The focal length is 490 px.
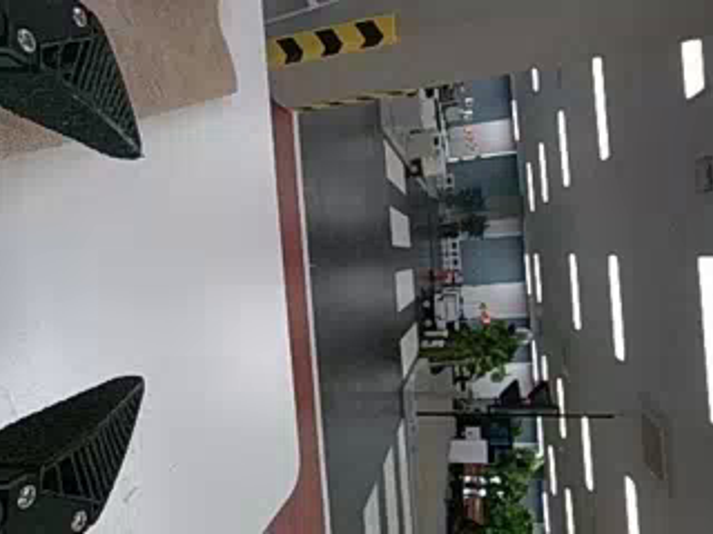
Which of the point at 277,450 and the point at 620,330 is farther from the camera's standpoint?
the point at 620,330

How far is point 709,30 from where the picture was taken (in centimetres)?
239.6

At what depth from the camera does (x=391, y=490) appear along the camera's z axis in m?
5.150

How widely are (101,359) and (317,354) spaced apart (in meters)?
3.013

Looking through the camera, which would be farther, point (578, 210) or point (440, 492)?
point (440, 492)

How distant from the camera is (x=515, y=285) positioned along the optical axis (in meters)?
13.497

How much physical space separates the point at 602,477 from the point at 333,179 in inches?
234.93

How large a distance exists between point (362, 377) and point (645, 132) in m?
3.504

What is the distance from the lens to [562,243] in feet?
29.765

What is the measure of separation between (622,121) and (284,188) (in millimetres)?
4143

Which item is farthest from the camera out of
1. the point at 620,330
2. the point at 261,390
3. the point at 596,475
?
the point at 596,475

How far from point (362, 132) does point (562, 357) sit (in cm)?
676.4

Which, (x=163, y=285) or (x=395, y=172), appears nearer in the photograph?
(x=163, y=285)

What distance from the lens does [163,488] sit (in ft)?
1.213

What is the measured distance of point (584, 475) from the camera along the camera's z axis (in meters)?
8.080

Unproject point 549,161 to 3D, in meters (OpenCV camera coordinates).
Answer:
(3.692, -2.041, 9.511)

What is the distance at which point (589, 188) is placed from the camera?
6875 millimetres

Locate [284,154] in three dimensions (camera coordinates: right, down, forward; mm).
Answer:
(-452, -696, 2969)

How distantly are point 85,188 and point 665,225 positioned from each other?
497.6 centimetres

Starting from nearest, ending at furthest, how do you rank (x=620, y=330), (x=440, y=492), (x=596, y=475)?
(x=620, y=330)
(x=596, y=475)
(x=440, y=492)

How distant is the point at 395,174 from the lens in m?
7.510

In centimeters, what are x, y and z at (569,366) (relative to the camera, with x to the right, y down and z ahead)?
(394.4, 184.8, 923.0)

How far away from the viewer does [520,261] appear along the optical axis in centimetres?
1338.6
